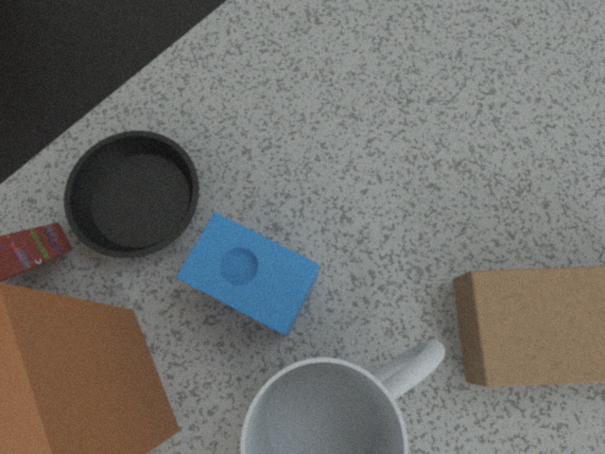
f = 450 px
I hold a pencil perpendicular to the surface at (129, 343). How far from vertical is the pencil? 90°
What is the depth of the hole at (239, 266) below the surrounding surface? 0.4 centimeters
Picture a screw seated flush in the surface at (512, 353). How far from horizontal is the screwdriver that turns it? 90°
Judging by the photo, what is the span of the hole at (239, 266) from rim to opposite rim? 2.1 centimeters
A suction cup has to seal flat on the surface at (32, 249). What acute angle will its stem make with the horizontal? 0°
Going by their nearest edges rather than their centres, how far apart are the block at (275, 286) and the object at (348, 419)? 1.5 centimeters
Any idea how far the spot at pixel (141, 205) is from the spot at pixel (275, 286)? 12.6 centimeters
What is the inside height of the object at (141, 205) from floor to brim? 1.6 centimeters
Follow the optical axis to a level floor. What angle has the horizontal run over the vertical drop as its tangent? 15°
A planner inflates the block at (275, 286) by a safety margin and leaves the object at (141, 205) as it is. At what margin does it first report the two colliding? 2.3 centimeters
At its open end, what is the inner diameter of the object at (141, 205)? 8.0 centimeters
